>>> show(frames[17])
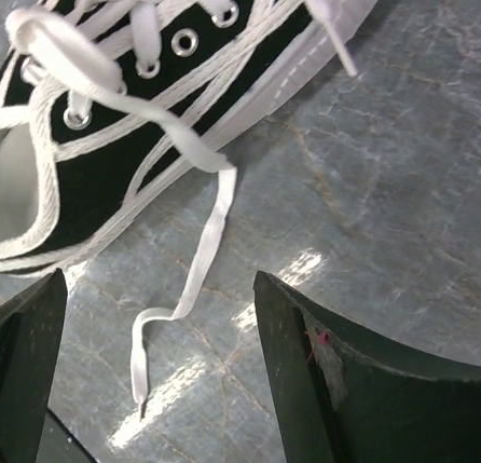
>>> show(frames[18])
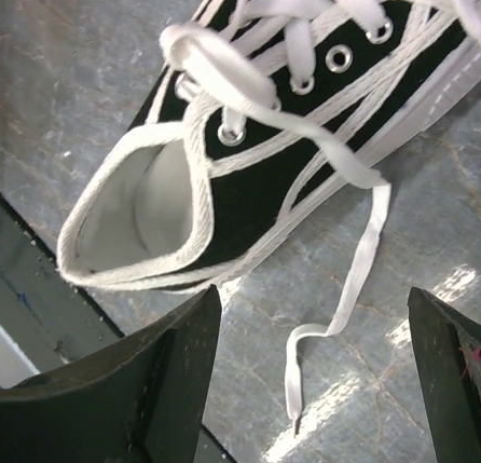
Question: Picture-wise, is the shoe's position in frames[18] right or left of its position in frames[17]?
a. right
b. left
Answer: a.

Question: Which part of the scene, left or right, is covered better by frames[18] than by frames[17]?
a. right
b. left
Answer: b.

